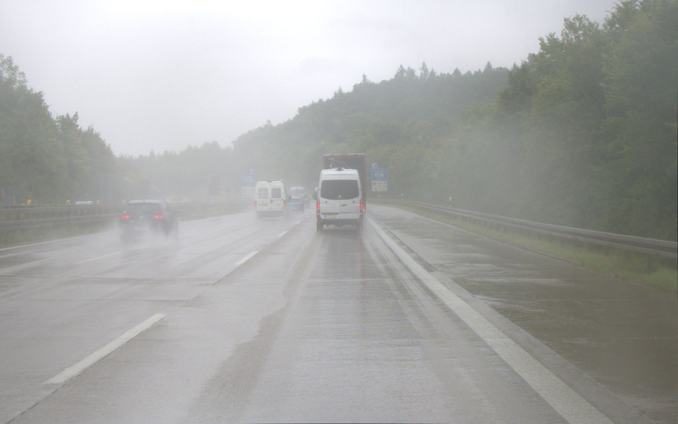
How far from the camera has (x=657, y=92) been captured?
123 ft

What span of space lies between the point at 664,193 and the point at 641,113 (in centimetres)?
520

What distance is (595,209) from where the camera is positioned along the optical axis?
47.2 metres

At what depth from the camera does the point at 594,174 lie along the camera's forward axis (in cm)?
5202

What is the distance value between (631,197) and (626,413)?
3642 cm

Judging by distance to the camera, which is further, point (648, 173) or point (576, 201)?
point (576, 201)

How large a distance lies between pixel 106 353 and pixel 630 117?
3386 cm

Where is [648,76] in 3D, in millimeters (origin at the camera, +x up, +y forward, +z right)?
(3954, 36591, 9443)

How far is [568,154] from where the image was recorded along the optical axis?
177 feet

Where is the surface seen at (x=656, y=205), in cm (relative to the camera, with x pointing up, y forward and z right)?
(9, 3886, 1028)

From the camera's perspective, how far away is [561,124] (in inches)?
2323

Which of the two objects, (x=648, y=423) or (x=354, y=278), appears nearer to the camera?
(x=648, y=423)

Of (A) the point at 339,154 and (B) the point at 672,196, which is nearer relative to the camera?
(B) the point at 672,196

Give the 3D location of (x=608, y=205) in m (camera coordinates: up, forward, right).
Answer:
(0.08, 48.08, 10.80)

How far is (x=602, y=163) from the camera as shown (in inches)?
2034

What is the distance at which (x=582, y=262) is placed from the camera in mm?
27549

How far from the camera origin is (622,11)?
1789 inches

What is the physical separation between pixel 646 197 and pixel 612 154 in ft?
15.6

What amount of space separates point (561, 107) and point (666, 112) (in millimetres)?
16463

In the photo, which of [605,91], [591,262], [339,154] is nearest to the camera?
[591,262]

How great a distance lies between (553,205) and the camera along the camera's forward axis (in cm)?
5850

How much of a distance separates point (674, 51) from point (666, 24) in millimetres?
1319

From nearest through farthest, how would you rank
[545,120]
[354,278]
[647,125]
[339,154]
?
[647,125] < [354,278] < [545,120] < [339,154]
